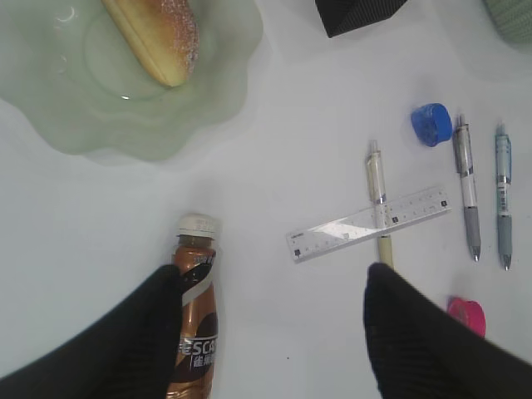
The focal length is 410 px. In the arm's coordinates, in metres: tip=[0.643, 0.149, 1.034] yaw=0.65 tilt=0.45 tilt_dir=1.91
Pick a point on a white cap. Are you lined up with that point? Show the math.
White cap: pixel (196, 224)
Spot straight below the gripper: (228, 236)
Gap right in the picture ≈ -0.029 m
Gap up in the picture ≈ 0.012 m
Picture right, in the arm's axes = (cos(yaw), sin(yaw)) = (cos(0.65), sin(0.65)) = (0.796, 0.605)
Picture up, in the arm's axes = (-sin(yaw), cos(yaw)) = (-0.605, 0.796)
Move = gap right · picture right + gap up · picture up = -0.029 · (0.796, 0.605) + 0.012 · (-0.605, 0.796) = (-0.030, -0.008) m
Target = tip + move = (0.643, 0.149) + (-0.030, -0.008) = (0.613, 0.141) m
Distance to move = √((-0.030)² + (-0.008)²) = 0.031 m
Lined up (within 0.02 m)? 0.031 ≥ 0.02, so no
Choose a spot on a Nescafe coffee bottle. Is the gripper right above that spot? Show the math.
Nescafe coffee bottle: pixel (191, 382)
Spot straight below the gripper: (228, 236)
Gap right in the picture ≈ -0.030 m
Gap up in the picture ≈ -0.108 m
Picture right, in the arm's axes = (cos(yaw), sin(yaw)) = (cos(0.65), sin(0.65)) = (0.796, 0.605)
Picture up, in the arm's axes = (-sin(yaw), cos(yaw)) = (-0.605, 0.796)
Move = gap right · picture right + gap up · picture up = -0.030 · (0.796, 0.605) + (-0.108) · (-0.605, 0.796) = (0.041, -0.104) m
Target = tip + move = (0.643, 0.149) + (0.041, -0.104) = (0.684, 0.045) m
Distance to move = √(0.041² + (-0.104)²) = 0.112 m
Lined up (within 0.02 m)? 0.112 ≥ 0.02, so no
